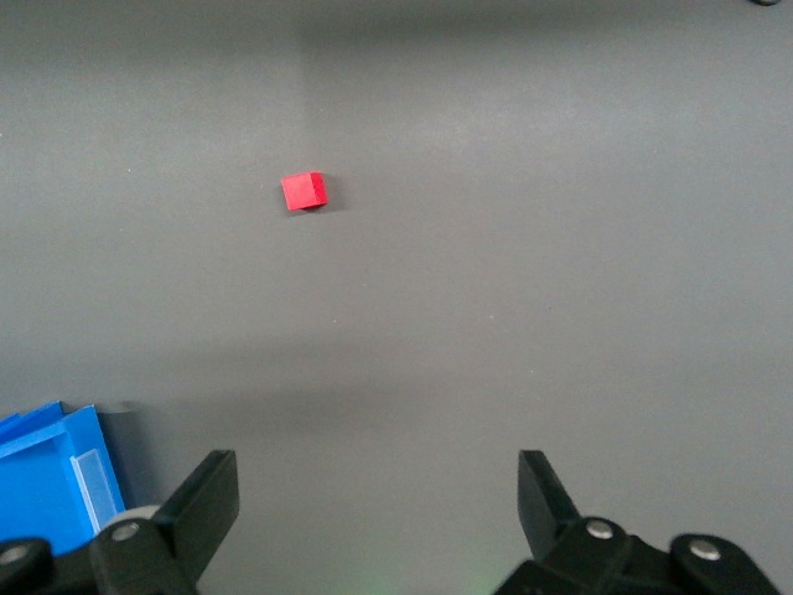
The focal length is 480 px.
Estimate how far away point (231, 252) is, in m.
0.566
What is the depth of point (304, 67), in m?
0.519
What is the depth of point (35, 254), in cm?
57.1
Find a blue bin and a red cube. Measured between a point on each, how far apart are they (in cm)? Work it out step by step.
Blue bin: pixel (48, 477), depth ≈ 58.7 cm
Red cube: pixel (305, 191), depth ≈ 51.6 cm
Gap in the image plane ≈ 47.3 cm
Depth gap = 58.7 − 51.6 = 7.1 cm
Total distance = √(gap in the image plane² + depth gap²) = √(47.3² + 7.1²) = 47.8 cm
